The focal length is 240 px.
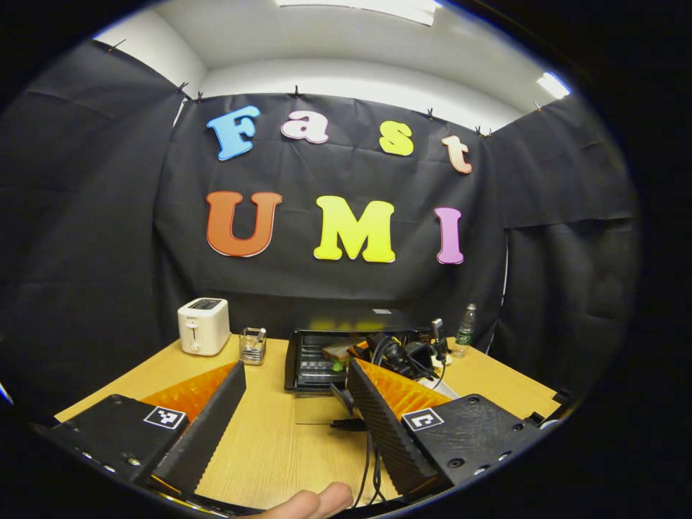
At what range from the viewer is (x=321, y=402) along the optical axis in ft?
1.322

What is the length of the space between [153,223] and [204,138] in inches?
19.51

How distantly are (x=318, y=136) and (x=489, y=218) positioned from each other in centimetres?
94.1

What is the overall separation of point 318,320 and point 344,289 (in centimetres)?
35.9

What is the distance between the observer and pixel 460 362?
1.974ft

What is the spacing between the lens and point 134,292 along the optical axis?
0.560 metres

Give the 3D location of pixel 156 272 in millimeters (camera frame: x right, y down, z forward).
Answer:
(-739, 53, 683)

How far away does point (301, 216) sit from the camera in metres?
0.859

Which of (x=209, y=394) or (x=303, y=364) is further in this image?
(x=303, y=364)

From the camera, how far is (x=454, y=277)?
964mm

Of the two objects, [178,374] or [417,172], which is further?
[417,172]

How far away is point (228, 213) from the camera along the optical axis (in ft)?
2.584

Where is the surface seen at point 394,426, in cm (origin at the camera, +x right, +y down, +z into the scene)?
(2.5, 7.6, 6.9)

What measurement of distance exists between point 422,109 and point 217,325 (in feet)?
5.351

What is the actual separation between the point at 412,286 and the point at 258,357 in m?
0.657

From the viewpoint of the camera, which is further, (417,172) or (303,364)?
(417,172)

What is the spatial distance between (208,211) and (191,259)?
23.0 cm

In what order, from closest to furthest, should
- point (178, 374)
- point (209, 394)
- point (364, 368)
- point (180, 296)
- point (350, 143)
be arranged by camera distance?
point (209, 394)
point (364, 368)
point (178, 374)
point (180, 296)
point (350, 143)

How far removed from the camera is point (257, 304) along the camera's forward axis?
0.777m

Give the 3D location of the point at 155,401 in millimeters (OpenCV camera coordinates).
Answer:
(-85, 78, 59)

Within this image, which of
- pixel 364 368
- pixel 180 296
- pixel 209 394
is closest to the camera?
pixel 209 394

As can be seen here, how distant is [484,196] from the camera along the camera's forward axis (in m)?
1.009

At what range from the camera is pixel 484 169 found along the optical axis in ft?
3.332
